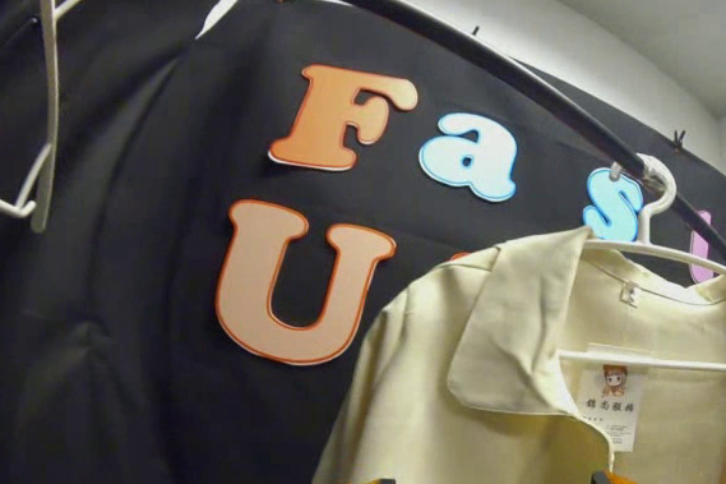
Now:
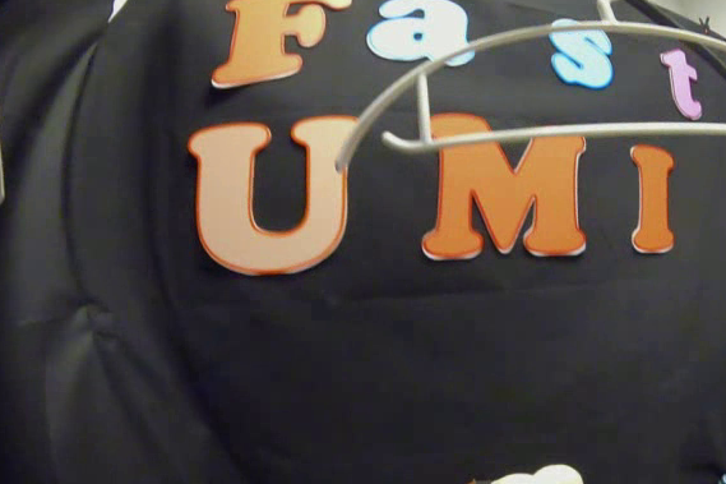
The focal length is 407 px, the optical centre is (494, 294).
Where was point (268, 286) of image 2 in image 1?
[266, 368]
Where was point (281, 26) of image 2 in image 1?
[346, 112]
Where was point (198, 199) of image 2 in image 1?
[224, 268]
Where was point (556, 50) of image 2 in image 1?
[590, 201]
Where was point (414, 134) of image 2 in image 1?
[437, 266]
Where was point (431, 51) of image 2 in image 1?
[475, 181]
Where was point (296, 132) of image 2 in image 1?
[332, 234]
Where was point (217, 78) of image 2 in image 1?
[274, 151]
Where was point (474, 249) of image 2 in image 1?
hidden
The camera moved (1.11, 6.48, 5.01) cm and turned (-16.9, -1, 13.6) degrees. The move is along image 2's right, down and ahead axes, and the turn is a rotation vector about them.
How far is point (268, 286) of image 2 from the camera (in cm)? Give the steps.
Match in image 1: (266, 368)
Lens distortion: too large to triangulate
Depth by eye ≈ 61.9 cm
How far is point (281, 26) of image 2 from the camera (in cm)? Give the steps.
Match in image 1: (346, 112)
Lens distortion: too large to triangulate
Depth by eye ≈ 56.6 cm
